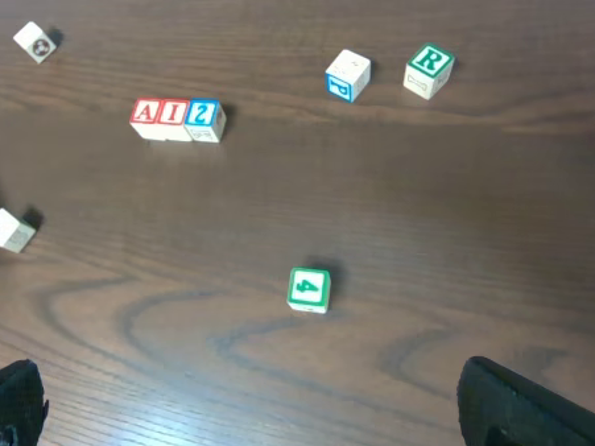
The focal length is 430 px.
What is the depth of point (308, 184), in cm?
39.8
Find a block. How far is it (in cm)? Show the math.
Pixel: (428, 66)
Edges: (410, 60), (447, 81)
Size in pixels = √((447 - 410)² + (81 - 60)²) = 43 px
Physical size ≈ 4.0 cm
Depth = focal length · physical size / size in pixels = 430 · 4.0 / 43 = 40.0 cm
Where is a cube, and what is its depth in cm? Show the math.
Pixel: (308, 297)
Edges: (306, 310), (311, 269)
Size in pixels = √((311 - 306)² + (310 - 269)²) = 41 px
Physical size ≈ 3.2 cm
Depth = focal length · physical size / size in pixels = 430 · 3.2 / 41 = 33.6 cm
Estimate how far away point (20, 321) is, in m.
0.426
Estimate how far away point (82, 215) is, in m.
0.448
